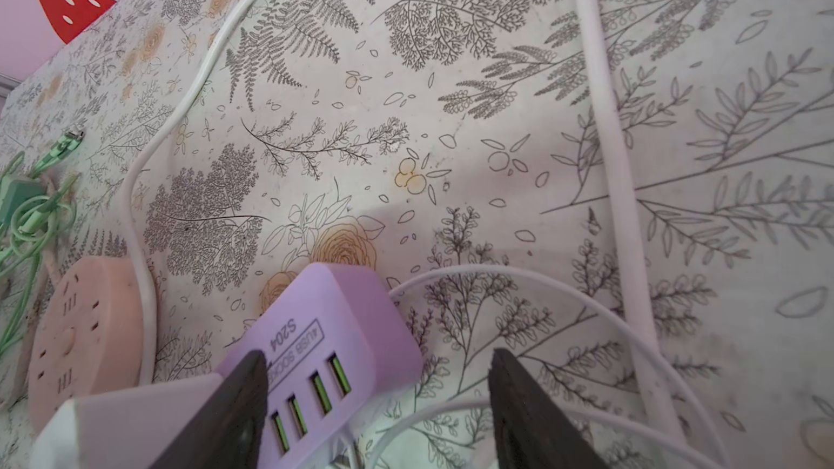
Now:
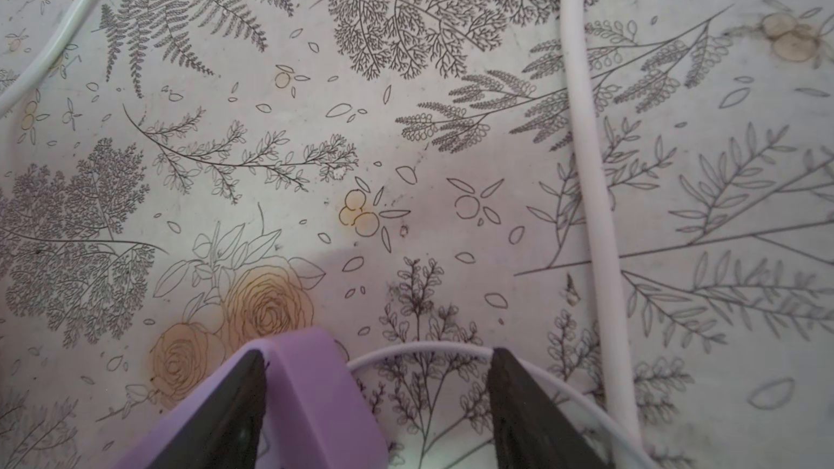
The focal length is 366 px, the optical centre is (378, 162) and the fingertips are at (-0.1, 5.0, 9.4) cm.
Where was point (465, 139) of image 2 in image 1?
[496, 106]
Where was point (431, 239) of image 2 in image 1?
[468, 190]
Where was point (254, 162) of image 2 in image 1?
[331, 147]
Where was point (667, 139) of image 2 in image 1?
[683, 79]
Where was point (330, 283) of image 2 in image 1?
[389, 233]
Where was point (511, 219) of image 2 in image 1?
[537, 166]
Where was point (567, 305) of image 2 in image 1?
[590, 235]
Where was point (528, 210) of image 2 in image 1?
[552, 157]
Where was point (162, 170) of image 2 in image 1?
[267, 161]
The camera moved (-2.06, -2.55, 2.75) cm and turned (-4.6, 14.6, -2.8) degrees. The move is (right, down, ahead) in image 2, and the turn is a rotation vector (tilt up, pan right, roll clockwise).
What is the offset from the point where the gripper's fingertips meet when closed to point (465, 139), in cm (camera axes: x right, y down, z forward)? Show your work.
Match in image 1: (496, 106)
Lens distortion: small
Corrected for the turn = (496, 106) rotated by (4.6, -14.6, 2.8) degrees = (403, 82)
Disparity in x = 403 - 465 = -62 px
Pixels from centre = 403 - 378 = 25 px
Depth = (focal length * move right - pixels from centre * move ahead) / disparity = (366 * (-2.06) - 25 * 2.75) / (-62) = (-753.96 - 68.75) / (-62) = -822.71 / (-62) = 13.3 cm
Right of the camera = (x - centre x) * depth / focal length = (465 - 378) * 13.3 / 366 = 3.2 cm
Down from the camera = (y - centre y) * depth / focal length = (139 - 162) * 13.3 / 366 = -0.8 cm
From the fingertips = (right, down, depth) - fingertips = (3.2, -0.8, 13.3) - (-0.1, 5.0, 9.4) = (3.3, -5.8, 3.9) cm
Is that point where the fingertips would close? no
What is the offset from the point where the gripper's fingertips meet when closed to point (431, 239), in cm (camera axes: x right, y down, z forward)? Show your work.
Match in image 1: (468, 190)
Lens distortion: small
Corrected for the turn = (468, 190) rotated by (4.6, -14.6, 2.8) degrees = (372, 162)
Disparity in y = 162 - 239 = -77 px
Pixels from centre = 162 - 162 = 0 px
Depth = (focal length * move down - pixels from centre * move ahead) / disparity = (366 * (-2.55) - 0 * 2.75) / (-77) = (-933.3 - 0) / (-77) = -933.3 / (-77) = 12.1 cm
Right of the camera ≈ 1.7 cm
Down from the camera ≈ 2.4 cm
From the fingertips = (right, down, depth) - fingertips = (1.7, 2.4, 12.1) - (-0.1, 5.0, 9.4) = (1.8, -2.6, 2.7) cm
Is that point where the fingertips would close? no
